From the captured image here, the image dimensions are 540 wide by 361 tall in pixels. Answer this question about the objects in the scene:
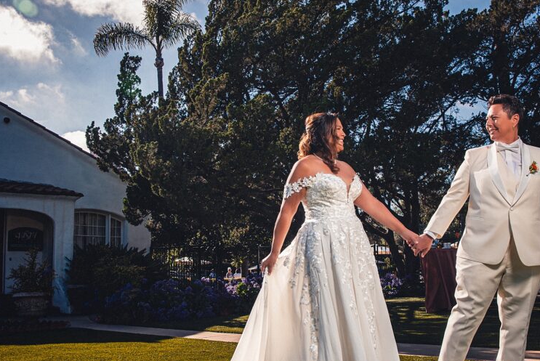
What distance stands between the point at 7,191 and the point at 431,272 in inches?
386

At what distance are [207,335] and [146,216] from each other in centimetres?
868

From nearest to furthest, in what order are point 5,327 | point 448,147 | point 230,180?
point 5,327 < point 230,180 < point 448,147

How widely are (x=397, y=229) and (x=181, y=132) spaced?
28.9 feet

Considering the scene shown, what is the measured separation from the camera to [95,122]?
17128 mm

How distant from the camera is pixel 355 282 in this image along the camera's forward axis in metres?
4.05

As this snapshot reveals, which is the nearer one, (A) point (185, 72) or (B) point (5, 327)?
(B) point (5, 327)

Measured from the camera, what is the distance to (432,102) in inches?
590

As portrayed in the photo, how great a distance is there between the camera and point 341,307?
156 inches

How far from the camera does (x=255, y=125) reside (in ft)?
40.3

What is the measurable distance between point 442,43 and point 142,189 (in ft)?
29.3

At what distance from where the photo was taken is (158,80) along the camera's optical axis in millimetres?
24169

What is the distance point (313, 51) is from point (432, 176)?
5044 mm

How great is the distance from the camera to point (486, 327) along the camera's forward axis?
332 inches

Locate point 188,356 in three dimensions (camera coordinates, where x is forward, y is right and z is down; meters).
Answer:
(6.61, -0.98, 2.12)

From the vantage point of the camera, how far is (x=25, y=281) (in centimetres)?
1285

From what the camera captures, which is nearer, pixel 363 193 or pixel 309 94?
pixel 363 193

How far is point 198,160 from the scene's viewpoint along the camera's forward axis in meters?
12.5

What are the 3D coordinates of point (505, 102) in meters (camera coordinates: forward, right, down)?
(4.02, 1.72, -0.57)

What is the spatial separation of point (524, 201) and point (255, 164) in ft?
28.5

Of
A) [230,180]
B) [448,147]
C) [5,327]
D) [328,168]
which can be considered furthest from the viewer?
[448,147]

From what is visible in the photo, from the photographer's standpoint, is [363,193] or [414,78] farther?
[414,78]

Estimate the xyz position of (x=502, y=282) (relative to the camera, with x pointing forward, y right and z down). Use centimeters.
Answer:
(390, 166, 73)
